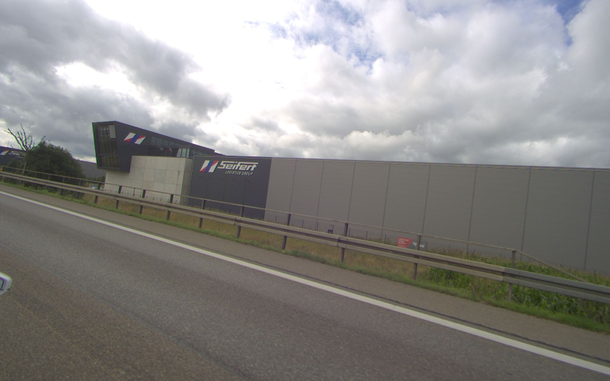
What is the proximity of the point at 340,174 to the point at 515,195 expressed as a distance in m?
30.9

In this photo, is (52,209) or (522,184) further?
(522,184)

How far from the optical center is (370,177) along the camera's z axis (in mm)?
62399

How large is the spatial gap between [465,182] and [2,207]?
2234 inches

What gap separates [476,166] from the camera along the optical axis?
5246 centimetres

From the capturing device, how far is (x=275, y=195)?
7467 centimetres

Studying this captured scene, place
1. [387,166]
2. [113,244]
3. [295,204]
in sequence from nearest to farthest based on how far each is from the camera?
[113,244] → [387,166] → [295,204]

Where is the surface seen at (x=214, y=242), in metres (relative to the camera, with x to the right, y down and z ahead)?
(-2.70, 1.22, 9.23)

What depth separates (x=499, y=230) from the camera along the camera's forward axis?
49.9 meters

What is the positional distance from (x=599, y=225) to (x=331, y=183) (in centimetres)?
4289

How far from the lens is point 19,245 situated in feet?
18.5

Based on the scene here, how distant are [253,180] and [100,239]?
238 feet

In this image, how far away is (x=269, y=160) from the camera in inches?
3030

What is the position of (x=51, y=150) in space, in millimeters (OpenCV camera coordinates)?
(-22796, -4131, 28040)

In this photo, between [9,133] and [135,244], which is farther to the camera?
[9,133]

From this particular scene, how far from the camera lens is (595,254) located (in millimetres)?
43640

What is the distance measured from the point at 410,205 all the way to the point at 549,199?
67.0ft

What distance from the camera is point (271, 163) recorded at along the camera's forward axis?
76.4 m

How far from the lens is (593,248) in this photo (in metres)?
43.8

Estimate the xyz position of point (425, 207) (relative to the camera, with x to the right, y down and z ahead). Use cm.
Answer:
(2135, 154, 5628)

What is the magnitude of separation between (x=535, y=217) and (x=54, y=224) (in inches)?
2249

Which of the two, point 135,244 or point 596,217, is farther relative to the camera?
point 596,217

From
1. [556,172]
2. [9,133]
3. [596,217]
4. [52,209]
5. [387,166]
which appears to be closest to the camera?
[52,209]
